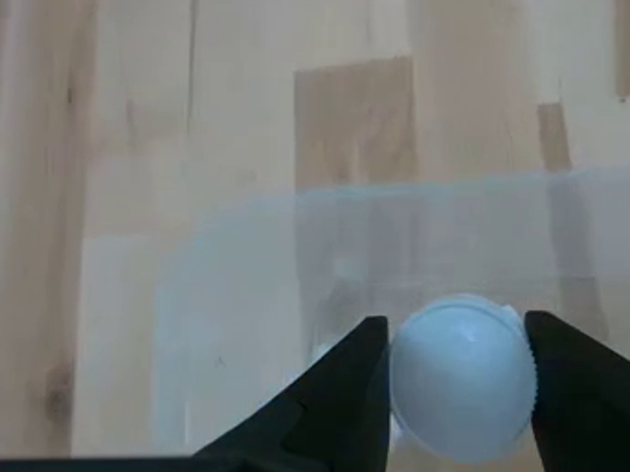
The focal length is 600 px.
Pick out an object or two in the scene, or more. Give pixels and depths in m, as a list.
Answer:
- white-capped medicine bottle (461, 381): 0.094 m

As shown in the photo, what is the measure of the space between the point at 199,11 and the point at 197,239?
0.097 metres

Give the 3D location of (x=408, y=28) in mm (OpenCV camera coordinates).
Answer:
(36, -80, 225)

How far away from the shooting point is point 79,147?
258 millimetres

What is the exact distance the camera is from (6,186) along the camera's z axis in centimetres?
26.5

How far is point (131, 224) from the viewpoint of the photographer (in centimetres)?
24.3

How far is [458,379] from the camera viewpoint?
0.310ft

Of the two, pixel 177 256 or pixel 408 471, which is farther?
pixel 177 256

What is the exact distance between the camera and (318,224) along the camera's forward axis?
22.0 centimetres

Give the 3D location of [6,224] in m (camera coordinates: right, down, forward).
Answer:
(-0.124, -0.004, 0.261)

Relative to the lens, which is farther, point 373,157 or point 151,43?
point 151,43

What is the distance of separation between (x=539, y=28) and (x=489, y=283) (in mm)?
97

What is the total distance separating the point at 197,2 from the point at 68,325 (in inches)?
5.50

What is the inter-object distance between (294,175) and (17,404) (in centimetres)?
13.6

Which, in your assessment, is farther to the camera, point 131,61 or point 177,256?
point 131,61

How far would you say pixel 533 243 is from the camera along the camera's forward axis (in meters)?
0.194

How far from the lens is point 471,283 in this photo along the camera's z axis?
19.8 centimetres

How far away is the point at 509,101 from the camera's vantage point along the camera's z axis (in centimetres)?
20.7
